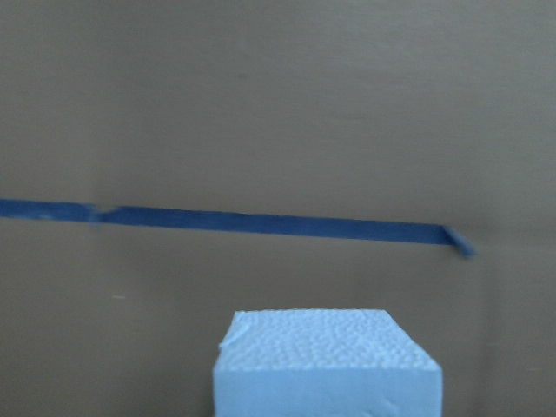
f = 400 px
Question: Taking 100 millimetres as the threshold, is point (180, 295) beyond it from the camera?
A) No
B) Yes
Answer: B)

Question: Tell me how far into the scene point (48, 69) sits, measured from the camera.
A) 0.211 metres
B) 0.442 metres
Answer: A)

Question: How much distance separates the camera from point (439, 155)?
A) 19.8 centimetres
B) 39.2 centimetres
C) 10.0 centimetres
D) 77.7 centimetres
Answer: A)

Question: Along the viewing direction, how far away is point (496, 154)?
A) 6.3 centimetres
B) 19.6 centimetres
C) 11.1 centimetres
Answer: B)

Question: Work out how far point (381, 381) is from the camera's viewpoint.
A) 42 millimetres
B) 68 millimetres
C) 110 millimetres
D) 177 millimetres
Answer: C)

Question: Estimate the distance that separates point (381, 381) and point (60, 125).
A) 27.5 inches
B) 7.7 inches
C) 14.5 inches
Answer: B)

